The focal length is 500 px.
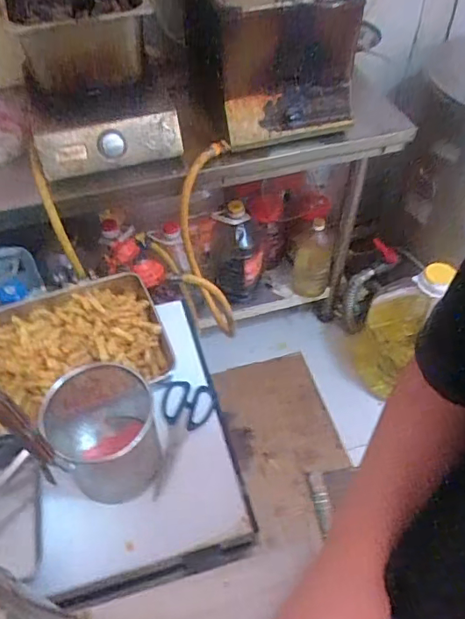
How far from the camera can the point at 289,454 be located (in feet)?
4.950

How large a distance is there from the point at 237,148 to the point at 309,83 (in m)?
0.197

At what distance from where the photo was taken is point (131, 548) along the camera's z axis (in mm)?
668

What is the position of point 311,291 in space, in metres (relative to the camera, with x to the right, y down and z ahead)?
(0.249, -0.057, 1.601)

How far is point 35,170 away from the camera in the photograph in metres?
0.969

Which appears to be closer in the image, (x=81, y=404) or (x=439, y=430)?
(x=439, y=430)

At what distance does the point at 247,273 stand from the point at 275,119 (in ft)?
1.758

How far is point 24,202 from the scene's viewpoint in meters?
1.013

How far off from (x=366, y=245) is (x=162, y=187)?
0.747 metres

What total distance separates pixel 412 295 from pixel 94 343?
1.007m

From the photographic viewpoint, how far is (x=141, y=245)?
4.095 ft

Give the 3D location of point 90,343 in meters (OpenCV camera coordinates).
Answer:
(-0.233, 0.055, 0.824)

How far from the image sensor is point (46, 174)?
0.985 metres

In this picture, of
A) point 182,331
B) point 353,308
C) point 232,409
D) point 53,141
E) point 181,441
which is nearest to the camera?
point 181,441

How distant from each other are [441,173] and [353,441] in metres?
0.809

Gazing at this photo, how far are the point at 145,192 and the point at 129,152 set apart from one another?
0.289ft

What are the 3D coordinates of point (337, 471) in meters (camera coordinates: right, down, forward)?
(0.298, 0.461, 1.438)

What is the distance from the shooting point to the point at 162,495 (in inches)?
27.96

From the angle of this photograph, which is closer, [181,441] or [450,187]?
[181,441]

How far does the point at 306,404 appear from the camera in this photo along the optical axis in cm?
158.9

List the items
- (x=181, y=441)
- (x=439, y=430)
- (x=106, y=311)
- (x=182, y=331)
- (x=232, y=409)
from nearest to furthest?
(x=439, y=430) < (x=181, y=441) < (x=106, y=311) < (x=182, y=331) < (x=232, y=409)

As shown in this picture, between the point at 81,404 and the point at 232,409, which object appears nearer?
the point at 81,404

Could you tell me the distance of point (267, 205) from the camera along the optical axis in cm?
159.2
